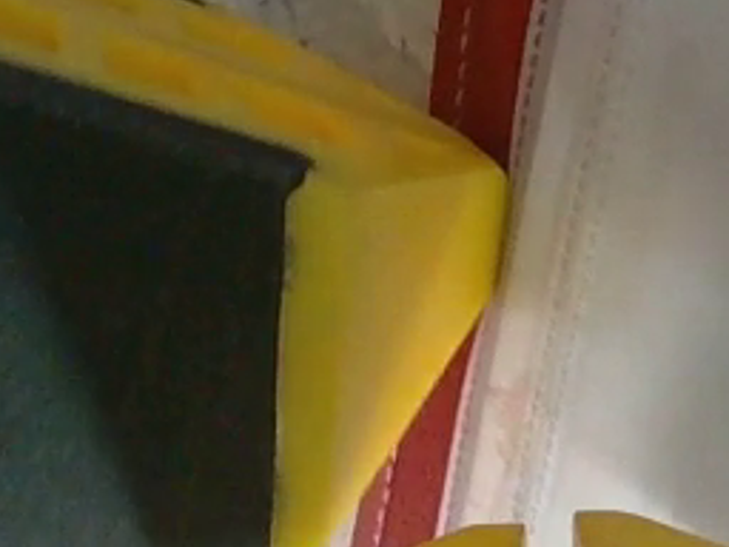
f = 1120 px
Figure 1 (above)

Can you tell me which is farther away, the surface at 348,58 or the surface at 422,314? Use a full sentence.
Of the surface at 348,58 and the surface at 422,314, the more remote from the camera is the surface at 348,58.
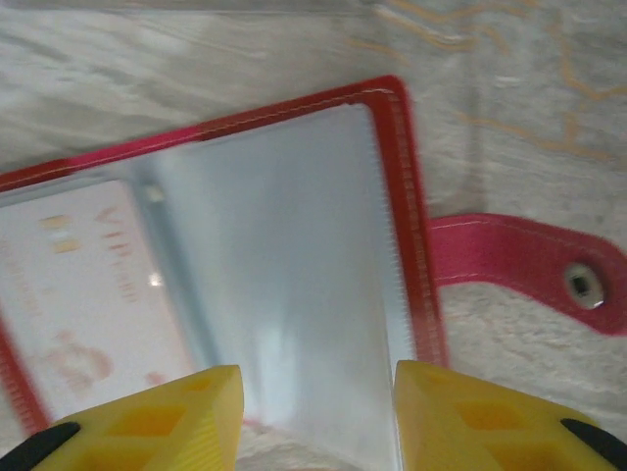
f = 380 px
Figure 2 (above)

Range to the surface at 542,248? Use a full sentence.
Looking through the camera, the surface at 542,248 is about 8.9 centimeters away.
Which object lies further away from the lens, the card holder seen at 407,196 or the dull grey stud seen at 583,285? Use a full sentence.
From the camera's viewpoint, the farther of the card holder seen at 407,196 and the dull grey stud seen at 583,285 is the card holder.
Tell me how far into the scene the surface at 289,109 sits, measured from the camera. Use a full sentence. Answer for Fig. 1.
The z-distance from the camera to the surface at 289,109 is 9.4 centimeters.
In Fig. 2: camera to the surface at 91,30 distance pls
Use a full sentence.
The photo places the surface at 91,30 at a depth of 10.6 centimeters.
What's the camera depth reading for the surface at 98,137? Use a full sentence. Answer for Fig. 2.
The distance between the lens and the surface at 98,137 is 11.5 centimeters.
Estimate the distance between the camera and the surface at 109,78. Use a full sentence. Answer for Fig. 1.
In camera coordinates, the surface at 109,78 has a depth of 8.0 centimeters.
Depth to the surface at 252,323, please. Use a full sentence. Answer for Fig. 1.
The z-distance from the camera to the surface at 252,323 is 8.3 centimeters.
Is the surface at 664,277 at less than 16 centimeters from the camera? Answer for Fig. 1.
yes
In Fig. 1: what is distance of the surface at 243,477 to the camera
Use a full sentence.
Along the camera's viewing axis, the surface at 243,477 is 8.9 centimeters out.
